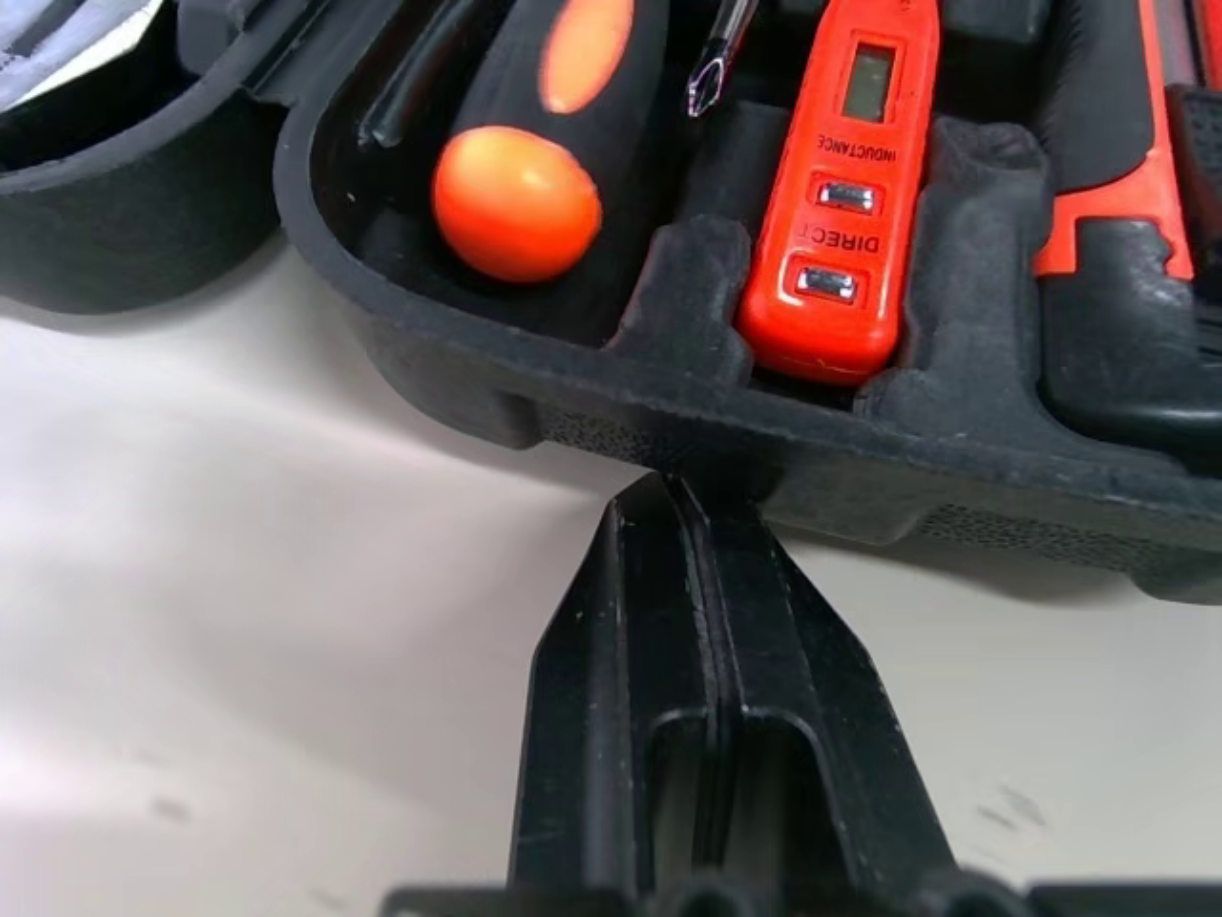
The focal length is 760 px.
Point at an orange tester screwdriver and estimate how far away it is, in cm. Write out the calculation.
Location: (548, 125)
Edges: (464, 100), (633, 156)
Apparent size = √((633 - 464)² + (156 - 100)²) = 178 px
Real size ≈ 2.5 cm
Depth = focal length × real size / apparent size = 760 × 2.5 / 178 = 10.7 cm
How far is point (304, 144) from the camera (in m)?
0.09
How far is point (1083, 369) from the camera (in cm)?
9.1
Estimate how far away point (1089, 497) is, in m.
0.08
